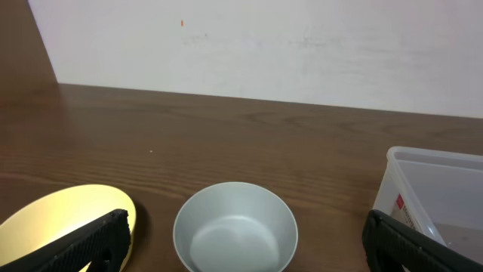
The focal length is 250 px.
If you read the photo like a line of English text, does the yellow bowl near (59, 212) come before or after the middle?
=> Before
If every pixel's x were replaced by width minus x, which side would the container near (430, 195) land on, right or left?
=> Left
